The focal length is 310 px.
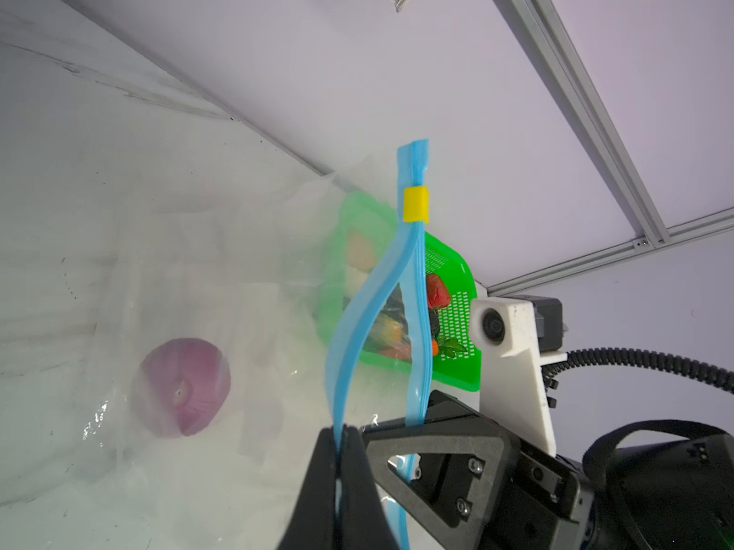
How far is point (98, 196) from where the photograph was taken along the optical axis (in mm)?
332

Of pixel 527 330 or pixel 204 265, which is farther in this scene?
pixel 204 265

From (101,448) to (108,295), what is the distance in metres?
0.14

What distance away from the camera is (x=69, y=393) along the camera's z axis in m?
0.27

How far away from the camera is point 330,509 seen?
65 mm

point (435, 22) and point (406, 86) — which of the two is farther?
point (406, 86)

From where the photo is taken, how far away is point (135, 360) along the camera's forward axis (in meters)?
0.31

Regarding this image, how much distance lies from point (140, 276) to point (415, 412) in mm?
340

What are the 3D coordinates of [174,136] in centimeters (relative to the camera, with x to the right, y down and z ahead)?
(-27.6, -18.5, 41.8)

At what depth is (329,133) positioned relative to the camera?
55.8 centimetres

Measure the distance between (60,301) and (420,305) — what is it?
1.175 ft

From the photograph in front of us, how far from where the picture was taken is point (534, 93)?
19.35 inches

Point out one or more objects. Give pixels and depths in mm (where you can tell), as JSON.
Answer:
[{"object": "yellow slider", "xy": [416, 205]}, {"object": "purple onion", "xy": [184, 386], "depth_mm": 338}]

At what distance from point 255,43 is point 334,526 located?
1.795ft

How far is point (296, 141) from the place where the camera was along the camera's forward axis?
0.57m

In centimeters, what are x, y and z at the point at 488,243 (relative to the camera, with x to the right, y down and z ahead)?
(30.2, -7.5, 81.1)

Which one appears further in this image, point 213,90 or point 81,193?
point 213,90

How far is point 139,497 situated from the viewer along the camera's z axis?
284mm
